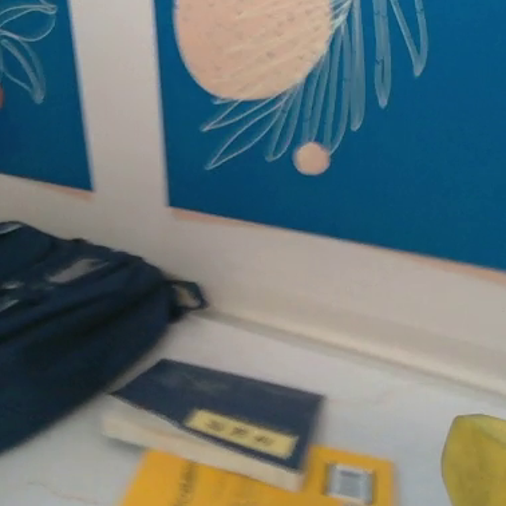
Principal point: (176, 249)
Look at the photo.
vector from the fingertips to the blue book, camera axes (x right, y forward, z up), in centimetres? 3.0, 39.4, -12.2
